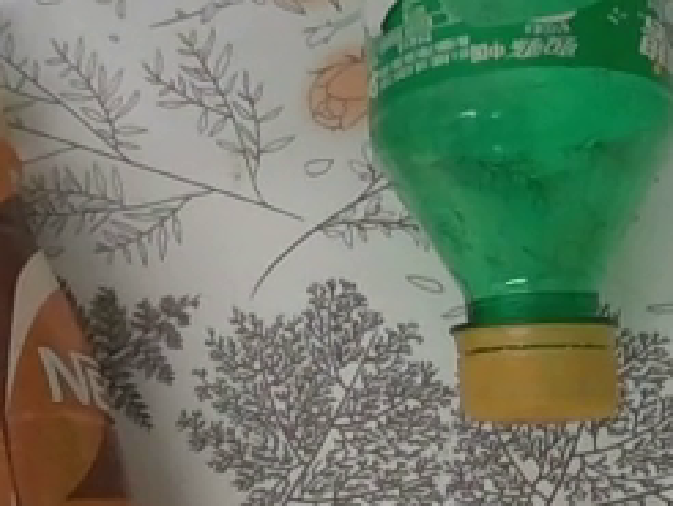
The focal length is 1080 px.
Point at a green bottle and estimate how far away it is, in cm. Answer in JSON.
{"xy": [510, 69], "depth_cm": 19.6}
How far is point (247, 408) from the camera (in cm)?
25.5
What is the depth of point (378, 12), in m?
0.22
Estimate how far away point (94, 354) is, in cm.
24.6
